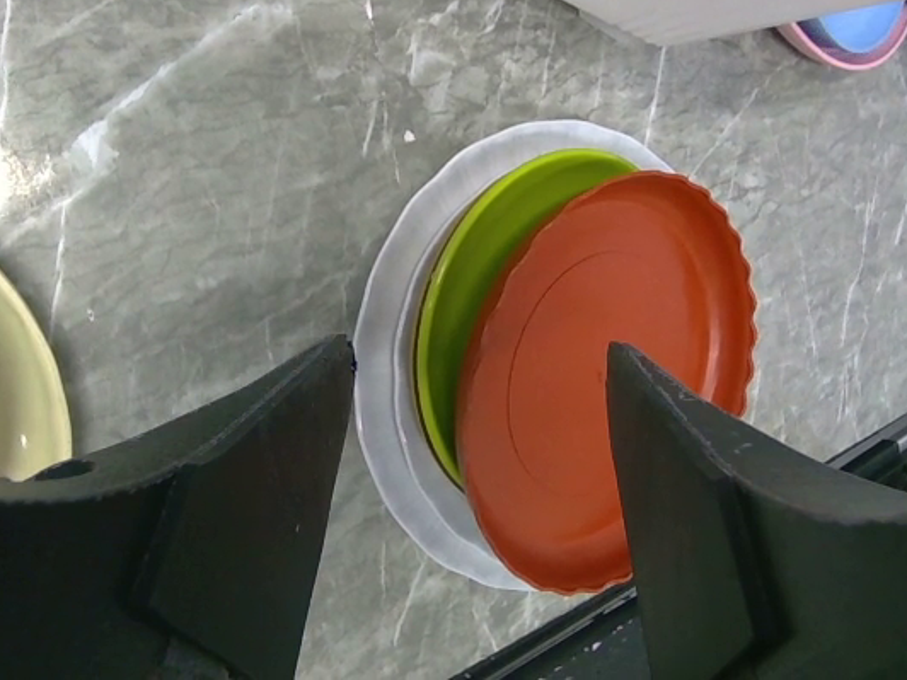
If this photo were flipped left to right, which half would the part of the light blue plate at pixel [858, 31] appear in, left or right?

left

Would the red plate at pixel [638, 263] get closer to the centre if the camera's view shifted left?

no

